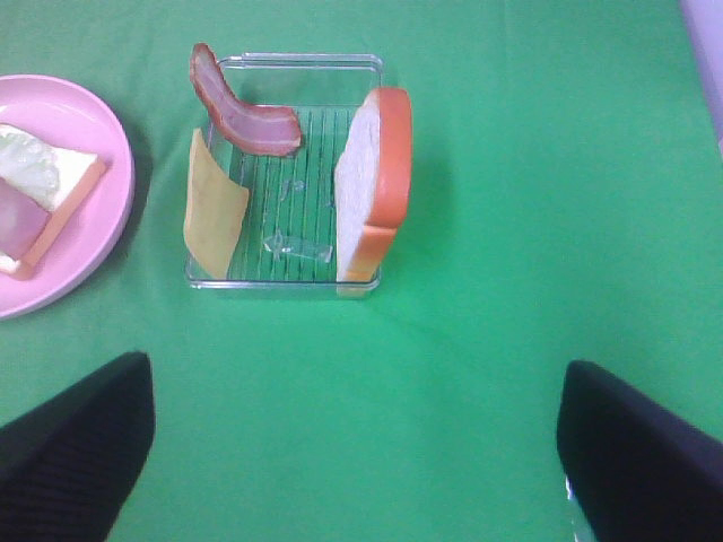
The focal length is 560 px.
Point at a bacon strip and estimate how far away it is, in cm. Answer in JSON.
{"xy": [260, 129], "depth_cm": 47.2}
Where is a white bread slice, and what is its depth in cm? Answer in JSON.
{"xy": [373, 174], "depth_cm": 31.7}
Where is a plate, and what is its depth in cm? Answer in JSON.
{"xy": [46, 106], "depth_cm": 47.8}
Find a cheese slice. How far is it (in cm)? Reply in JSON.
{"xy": [217, 202], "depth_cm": 41.8}
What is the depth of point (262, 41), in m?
0.517
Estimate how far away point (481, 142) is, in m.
0.472
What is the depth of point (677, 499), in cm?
8.3
